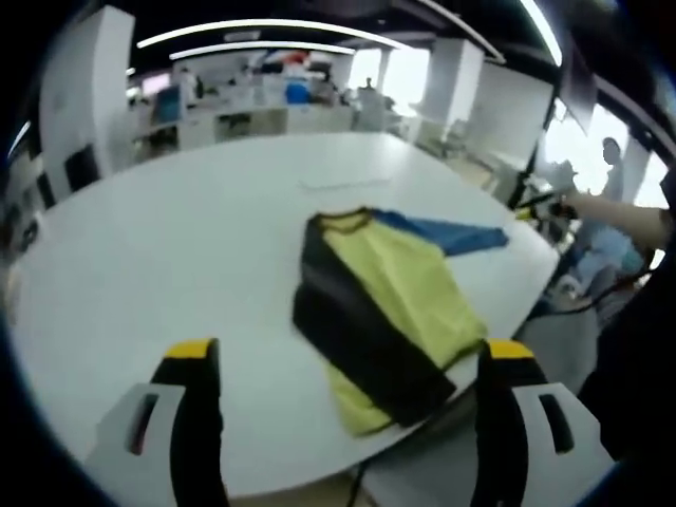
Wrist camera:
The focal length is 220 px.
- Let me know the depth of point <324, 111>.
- 85.5 in
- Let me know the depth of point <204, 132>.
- 67.1 in
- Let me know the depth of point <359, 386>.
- 9.4 in
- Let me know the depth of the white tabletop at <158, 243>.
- 14.5 in
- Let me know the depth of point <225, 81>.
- 153.9 in
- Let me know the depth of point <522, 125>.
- 117.4 in
